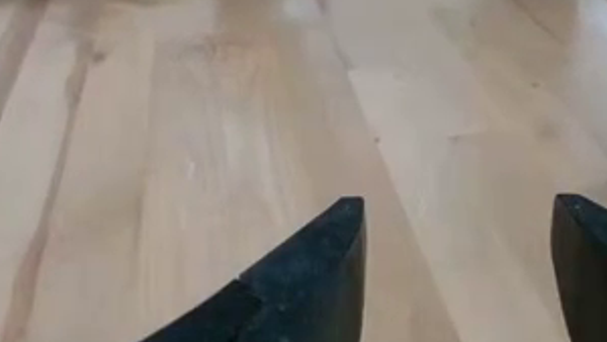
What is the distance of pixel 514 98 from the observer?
0.46 m

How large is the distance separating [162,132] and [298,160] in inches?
3.64

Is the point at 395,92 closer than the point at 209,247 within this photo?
No

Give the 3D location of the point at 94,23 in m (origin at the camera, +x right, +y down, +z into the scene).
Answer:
(-0.171, -0.124, 0.564)

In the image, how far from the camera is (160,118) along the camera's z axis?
44.7 centimetres

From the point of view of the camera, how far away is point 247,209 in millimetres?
373

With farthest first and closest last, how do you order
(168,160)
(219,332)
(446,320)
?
(168,160) → (446,320) → (219,332)

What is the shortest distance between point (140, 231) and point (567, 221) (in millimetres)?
294

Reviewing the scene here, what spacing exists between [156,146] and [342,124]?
117 millimetres

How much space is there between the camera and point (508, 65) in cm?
48.9

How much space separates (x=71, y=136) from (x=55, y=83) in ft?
0.24

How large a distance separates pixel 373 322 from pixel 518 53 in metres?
0.29

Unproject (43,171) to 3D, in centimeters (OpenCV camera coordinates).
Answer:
(-14.9, -0.1, 40.6)

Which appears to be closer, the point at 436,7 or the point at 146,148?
the point at 146,148

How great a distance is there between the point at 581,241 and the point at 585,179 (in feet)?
1.05

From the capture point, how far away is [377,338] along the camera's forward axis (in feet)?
0.98

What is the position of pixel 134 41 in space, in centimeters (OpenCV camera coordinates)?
(-13.2, -10.4, 53.6)

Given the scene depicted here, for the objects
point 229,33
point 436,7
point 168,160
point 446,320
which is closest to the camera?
point 446,320

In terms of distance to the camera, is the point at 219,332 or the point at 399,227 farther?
the point at 399,227

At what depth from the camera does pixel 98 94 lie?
472 millimetres

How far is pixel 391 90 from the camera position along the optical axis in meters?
0.47

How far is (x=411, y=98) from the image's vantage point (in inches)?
18.06

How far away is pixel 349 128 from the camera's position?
1.416 ft
